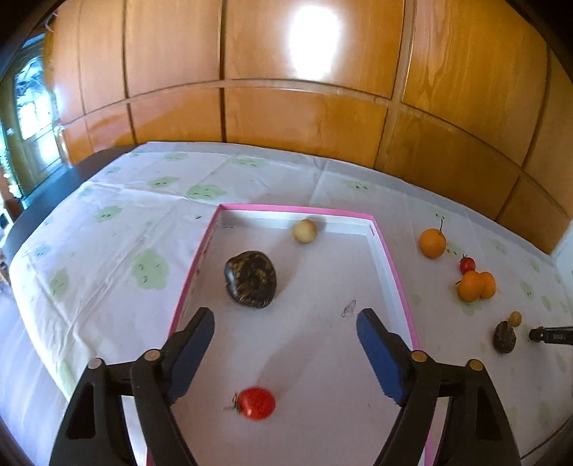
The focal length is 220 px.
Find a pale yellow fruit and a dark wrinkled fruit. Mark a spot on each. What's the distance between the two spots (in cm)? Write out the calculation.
Pale yellow fruit: at (304, 230), depth ≈ 23.7 cm
Dark wrinkled fruit: at (251, 279), depth ≈ 17.5 cm
Offset across the image ≈ 6.6 cm
Depth offset = 23.7 - 17.5 = 6.2 cm
Total distance = √(offset across the image² + depth offset²) = √(6.6² + 6.2²) = 9.1 cm
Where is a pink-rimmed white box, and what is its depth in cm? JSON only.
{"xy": [386, 258], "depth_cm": 20.5}
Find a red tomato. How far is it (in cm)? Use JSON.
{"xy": [255, 402], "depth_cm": 11.3}
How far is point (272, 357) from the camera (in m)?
0.158
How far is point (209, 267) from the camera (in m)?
0.214
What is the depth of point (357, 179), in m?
0.377
